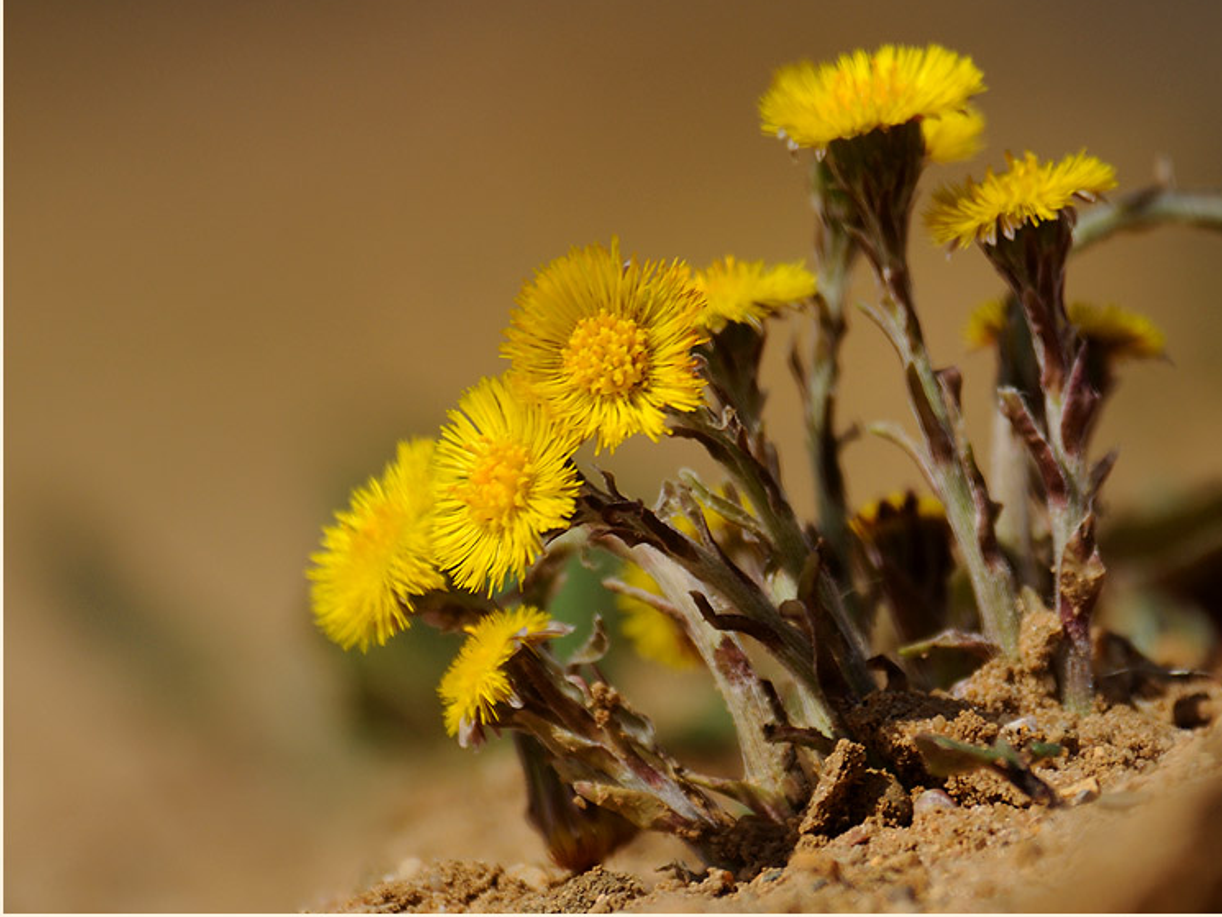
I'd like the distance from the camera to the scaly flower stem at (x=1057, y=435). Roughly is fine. 235mm.
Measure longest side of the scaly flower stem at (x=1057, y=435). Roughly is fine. It's about 58mm long.
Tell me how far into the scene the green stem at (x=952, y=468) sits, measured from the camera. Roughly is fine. That's 234mm.
